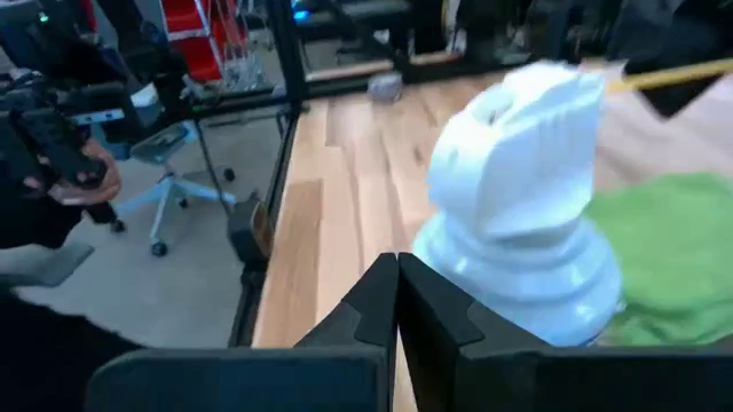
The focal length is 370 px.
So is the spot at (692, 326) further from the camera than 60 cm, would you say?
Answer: No
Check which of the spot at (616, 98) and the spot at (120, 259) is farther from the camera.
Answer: The spot at (120, 259)
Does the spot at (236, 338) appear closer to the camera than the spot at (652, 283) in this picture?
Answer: No
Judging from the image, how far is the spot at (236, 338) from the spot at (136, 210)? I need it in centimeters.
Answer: Roughly 217.0 cm
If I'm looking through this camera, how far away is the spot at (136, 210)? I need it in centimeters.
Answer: Roughly 212.2 cm
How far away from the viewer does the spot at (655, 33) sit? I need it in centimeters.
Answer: Roughly 32.9 cm
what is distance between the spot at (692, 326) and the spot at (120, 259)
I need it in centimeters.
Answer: Roughly 205.6 cm
